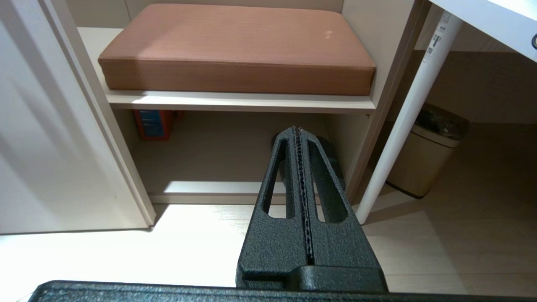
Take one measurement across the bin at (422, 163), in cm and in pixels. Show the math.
Real size ≈ 33.3 cm
Edges: (407, 194), (448, 112)
Size in the image = √((448 − 407)² + (194 − 112)²) = 92 px
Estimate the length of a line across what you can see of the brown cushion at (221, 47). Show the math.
Real size ≈ 67.7 cm
Edges: (108, 45), (366, 51)
Size in the image = √((366 − 108)² + (51 − 45)²) = 258 px
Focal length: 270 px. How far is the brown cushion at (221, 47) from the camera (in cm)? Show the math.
Depth = focal length × real size / size in the image = 270 × 67.7 / 258 = 70.8 cm
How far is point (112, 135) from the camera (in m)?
0.640
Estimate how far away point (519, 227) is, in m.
0.972
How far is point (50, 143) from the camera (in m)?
0.630
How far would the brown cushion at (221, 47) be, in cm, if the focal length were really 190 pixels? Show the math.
Depth = focal length × real size / size in the image = 190 × 67.7 / 258 = 49.9 cm
